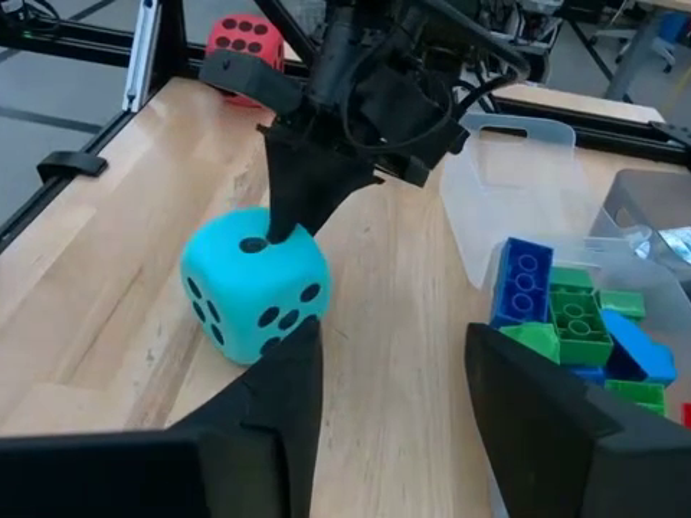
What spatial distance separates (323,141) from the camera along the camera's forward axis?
11.50 inches

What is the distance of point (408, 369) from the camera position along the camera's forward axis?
348 mm

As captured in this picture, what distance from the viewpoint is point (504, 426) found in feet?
0.274

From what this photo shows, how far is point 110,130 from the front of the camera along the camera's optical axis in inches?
20.73

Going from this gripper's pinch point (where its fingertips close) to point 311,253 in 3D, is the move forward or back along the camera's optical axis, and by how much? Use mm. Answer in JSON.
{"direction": "forward", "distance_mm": 203}

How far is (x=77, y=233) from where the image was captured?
405 mm

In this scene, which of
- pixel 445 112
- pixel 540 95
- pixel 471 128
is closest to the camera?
pixel 445 112

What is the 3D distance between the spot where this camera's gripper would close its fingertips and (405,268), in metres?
0.320

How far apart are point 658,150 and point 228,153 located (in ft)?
1.856

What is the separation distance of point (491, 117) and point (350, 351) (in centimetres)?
30.3

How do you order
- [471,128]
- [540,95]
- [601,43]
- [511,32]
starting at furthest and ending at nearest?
[601,43] → [511,32] → [540,95] → [471,128]

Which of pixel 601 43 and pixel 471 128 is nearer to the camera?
pixel 471 128

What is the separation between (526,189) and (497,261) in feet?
0.736

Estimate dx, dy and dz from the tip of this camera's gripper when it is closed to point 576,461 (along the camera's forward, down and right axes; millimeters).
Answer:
(-47, 8, 18)

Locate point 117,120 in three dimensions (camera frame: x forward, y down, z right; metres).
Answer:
(0.541, -0.160, -0.263)

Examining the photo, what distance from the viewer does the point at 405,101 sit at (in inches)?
11.03

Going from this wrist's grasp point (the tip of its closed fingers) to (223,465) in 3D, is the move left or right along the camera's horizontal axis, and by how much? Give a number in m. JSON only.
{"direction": "left", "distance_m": 0.024}

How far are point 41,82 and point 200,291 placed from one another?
8.256 ft

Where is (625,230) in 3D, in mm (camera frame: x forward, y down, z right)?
(392, -24, 240)

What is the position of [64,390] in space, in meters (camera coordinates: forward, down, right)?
(0.304, 0.086, -0.183)

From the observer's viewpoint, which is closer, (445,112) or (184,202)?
(445,112)

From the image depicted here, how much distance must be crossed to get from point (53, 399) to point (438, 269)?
1.025ft

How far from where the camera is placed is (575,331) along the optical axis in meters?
0.282

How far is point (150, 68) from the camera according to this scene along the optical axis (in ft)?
1.910

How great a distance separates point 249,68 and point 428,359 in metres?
0.238

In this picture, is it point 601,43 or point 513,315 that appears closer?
point 513,315

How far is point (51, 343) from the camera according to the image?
327 millimetres
